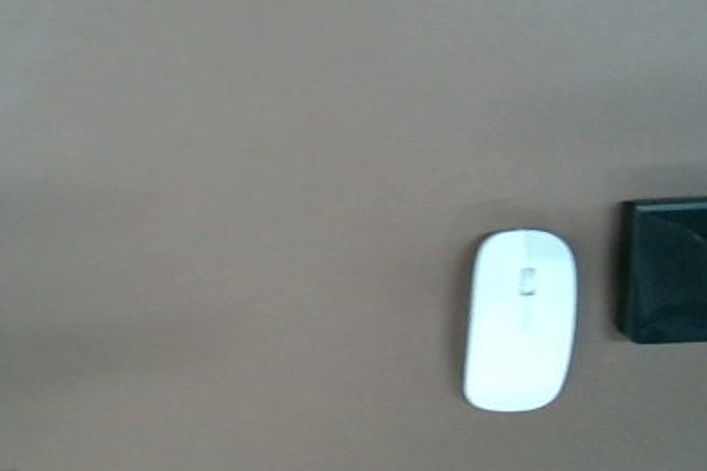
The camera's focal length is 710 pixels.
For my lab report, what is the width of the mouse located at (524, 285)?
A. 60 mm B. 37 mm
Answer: A.
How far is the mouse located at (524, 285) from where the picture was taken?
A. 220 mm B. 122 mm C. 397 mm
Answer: C.
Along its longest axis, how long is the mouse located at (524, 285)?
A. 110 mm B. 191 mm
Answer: A.
